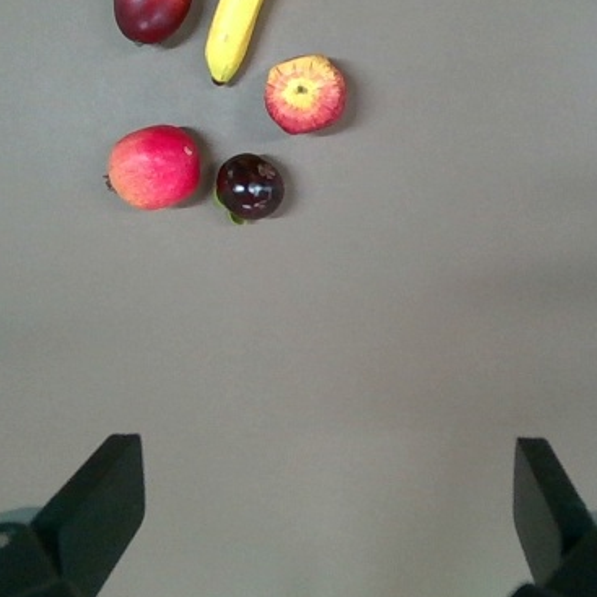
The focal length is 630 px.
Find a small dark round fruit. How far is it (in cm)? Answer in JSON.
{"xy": [249, 184], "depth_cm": 55.4}
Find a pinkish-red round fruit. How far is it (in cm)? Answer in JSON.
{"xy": [155, 163], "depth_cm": 54.1}
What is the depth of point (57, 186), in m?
0.619
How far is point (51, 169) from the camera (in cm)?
61.7
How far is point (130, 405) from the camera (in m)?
0.651
